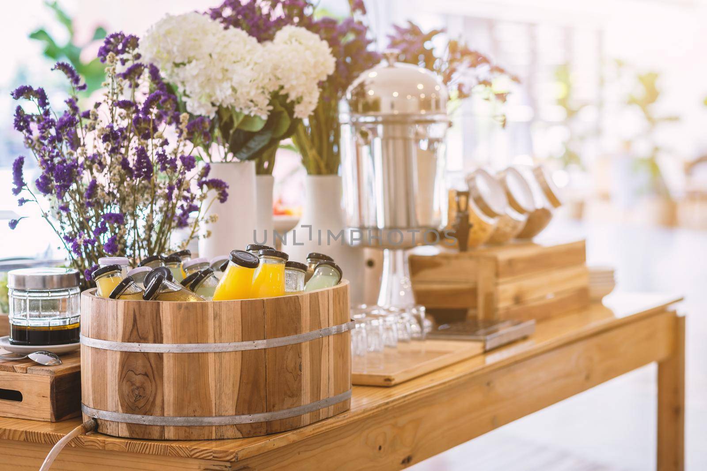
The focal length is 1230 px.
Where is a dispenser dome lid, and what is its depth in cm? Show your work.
Pixel: (397, 90)
Opposite edges: (346, 90), (447, 92)
Span in pixels = √((447 - 346)² + (92 - 90)²) = 101 px
Actual span ≈ 21.3 cm
Distance = focal length × actual span / span in pixels = 1230 × 21.3 / 101 = 259.4 cm
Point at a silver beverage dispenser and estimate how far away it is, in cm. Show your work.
Pixel: (394, 166)
Opposite edges: (396, 51), (396, 306)
Span in pixels = 306 - 51 = 255 px
Actual span ≈ 54.5 cm
Distance = focal length × actual span / span in pixels = 1230 × 54.5 / 255 = 262.9 cm
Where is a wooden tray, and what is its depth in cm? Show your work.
Pixel: (409, 361)
Opposite edges: (351, 374), (483, 344)
Span in pixels = √((483 - 351)² + (374 - 344)²) = 135 px
Actual span ≈ 26.1 cm
Distance = focal length × actual span / span in pixels = 1230 × 26.1 / 135 = 237.8 cm
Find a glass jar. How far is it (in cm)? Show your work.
Pixel: (513, 206)
Opposite edges: (505, 242), (519, 171)
Span in pixels = √((519 - 505)² + (242 - 171)²) = 72 px
Actual span ≈ 17.7 cm
Distance = focal length × actual span / span in pixels = 1230 × 17.7 / 72 = 302.4 cm
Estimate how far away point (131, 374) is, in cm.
190.0
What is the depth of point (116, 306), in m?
1.898
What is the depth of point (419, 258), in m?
2.868
